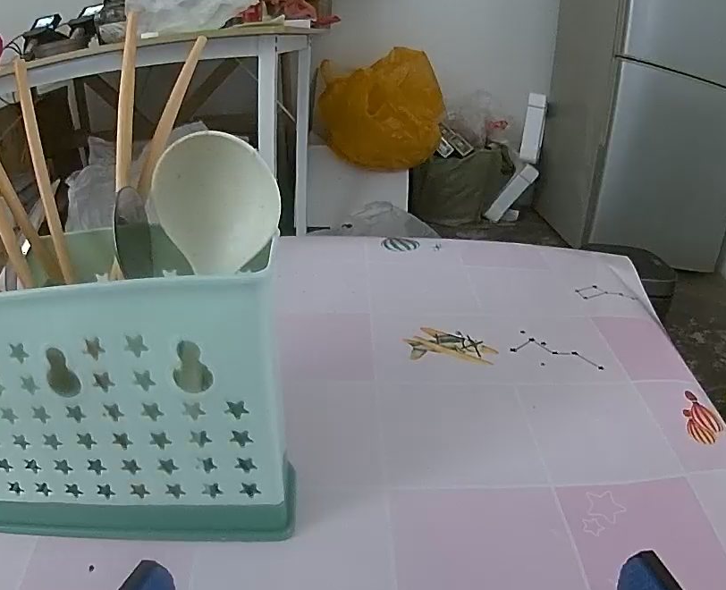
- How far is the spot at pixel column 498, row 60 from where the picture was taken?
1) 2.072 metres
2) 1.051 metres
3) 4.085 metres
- 1
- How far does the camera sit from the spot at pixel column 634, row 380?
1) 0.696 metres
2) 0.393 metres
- 2
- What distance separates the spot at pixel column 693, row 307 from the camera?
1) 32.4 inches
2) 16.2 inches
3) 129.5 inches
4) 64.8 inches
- 4
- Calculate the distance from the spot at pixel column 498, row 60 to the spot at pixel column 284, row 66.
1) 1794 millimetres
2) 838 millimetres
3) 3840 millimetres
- 2
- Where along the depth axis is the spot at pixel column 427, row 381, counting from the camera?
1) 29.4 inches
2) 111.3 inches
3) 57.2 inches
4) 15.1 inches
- 4
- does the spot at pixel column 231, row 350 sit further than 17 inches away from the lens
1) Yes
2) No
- 2
